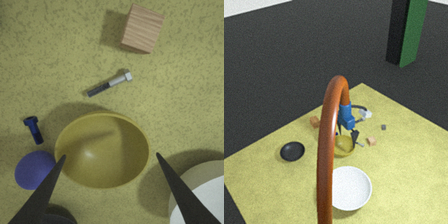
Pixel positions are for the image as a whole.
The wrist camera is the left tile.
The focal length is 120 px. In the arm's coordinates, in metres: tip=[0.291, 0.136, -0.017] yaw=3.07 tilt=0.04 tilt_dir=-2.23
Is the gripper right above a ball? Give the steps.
Ball: at (33, 169)
Going straight down, the gripper lands at: (109, 127)
Gap right in the image ≈ -0.108 m
Gap up in the image ≈ -0.038 m
Image right, in the arm's axes = (cos(yaw), sin(yaw)) = (cos(3.07), sin(3.07)) = (-0.997, 0.072)
Image up, in the arm's axes = (-sin(yaw), cos(yaw)) = (-0.072, -0.997)
Move = gap right · image right + gap up · image up = -0.108 · (-0.997, 0.072) + (-0.038) · (-0.072, -0.997) = (0.110, 0.030) m
Target = tip + move = (0.291, 0.136) + (0.110, 0.030) = (0.401, 0.166) m
Distance to move = √(0.110² + 0.030²) = 0.114 m
Lined up (within 0.02 m)? 0.114 ≥ 0.02, so no
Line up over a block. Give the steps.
Block: at (141, 29)
Going straight down, the gripper lands at: (109, 127)
Gap right in the image ≈ 0.034 m
Gap up in the image ≈ 0.129 m
Image right, in the arm's axes = (cos(yaw), sin(yaw)) = (cos(3.07), sin(3.07)) = (-0.997, 0.072)
Image up, in the arm's axes = (-sin(yaw), cos(yaw)) = (-0.072, -0.997)
Move = gap right · image right + gap up · image up = 0.034 · (-0.997, 0.072) + 0.129 · (-0.072, -0.997) = (-0.043, -0.126) m
Target = tip + move = (0.291, 0.136) + (-0.043, -0.126) = (0.248, 0.010) m
Distance to move = √((-0.043)² + (-0.126)²) = 0.133 m
Already lined up (within 0.02 m)? 0.133 ≥ 0.02, so no
